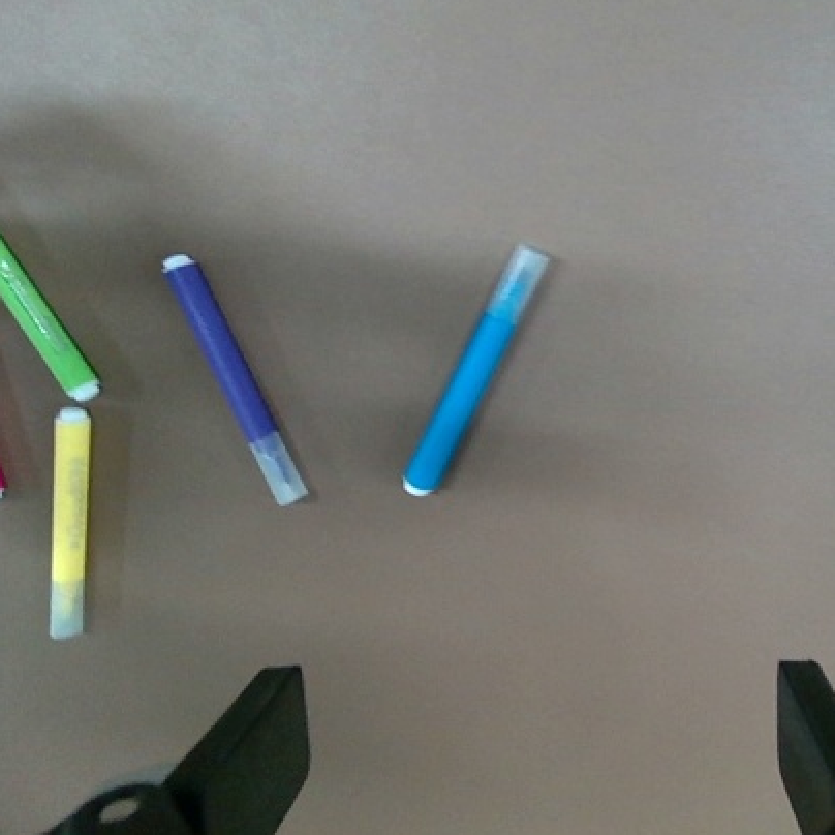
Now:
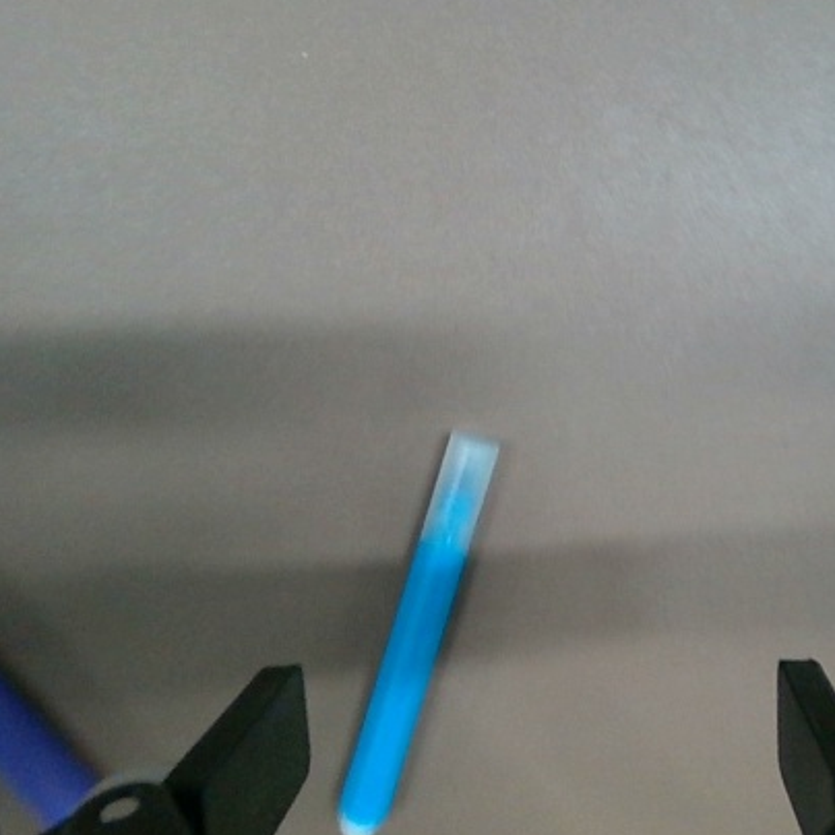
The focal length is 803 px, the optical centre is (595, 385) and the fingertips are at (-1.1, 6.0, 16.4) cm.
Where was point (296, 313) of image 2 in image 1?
[434, 143]
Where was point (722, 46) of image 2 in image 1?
[757, 1]
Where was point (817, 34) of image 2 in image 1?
out of view
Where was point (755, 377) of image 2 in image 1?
[742, 248]
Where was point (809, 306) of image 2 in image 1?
[791, 204]
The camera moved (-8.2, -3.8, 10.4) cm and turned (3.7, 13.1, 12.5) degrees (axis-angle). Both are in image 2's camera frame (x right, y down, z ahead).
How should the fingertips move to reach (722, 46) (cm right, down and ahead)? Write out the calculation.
Same point in image 1: (757, 1)
Lens distortion: small
Without the rotation = (757, 1) rotated by (-3.7, -13.1, -12.5) degrees = (493, 60)
Parallax in x = 493 - 722 = -229 px
Pixels from centre = 493 - 595 = -102 px
Depth = (focal length · move right - pixels from centre · move ahead) / parallax = (803 · (-8.2) - (-102) · 10.4) / (-229) = (-6584.6 - (-1060.8)) / (-229) = -5523.8 / (-229) = 24.1 cm
Right of the camera = (x - centre x) · depth / focal length = (722 - 595) · 24.1 / 803 = 3.8 cm
Down from the camera = (y - centre y) · depth / focal length = (46 - 385) · 24.1 / 803 = -10.2 cm
From the fingertips = (right, down, depth) - fingertips = (3.8, -10.2, 24.1) - (-1.1, 6.0, 16.4) = (4.9, -16.2, 7.7) cm
Between the fingers? no
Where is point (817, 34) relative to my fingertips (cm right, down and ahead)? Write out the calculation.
Same point in image 1: out of view, so can't triangulate
Depth ≈ 24.5 cm
Right of the camera = (x - centre x) · depth / focal length = (817 - 595) · 24.5 / 803 = 6.8 cm
Down from the camera = (y - centre y) · depth / focal length = (34 - 385) · 24.5 / 803 = -10.7 cm
From the fingertips = (right, down, depth) - fingertips = (6.8, -10.7, 24.5) - (-1.1, 6.0, 16.4) = (7.9, -16.7, 8.1) cm
Between the fingers? no
